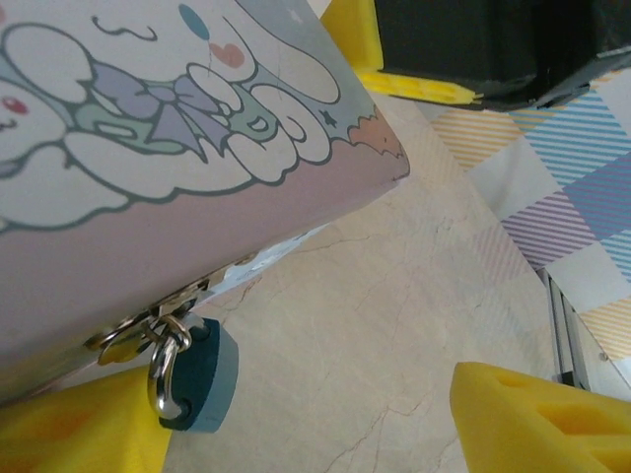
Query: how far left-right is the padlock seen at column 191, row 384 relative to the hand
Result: left by 2.7 centimetres
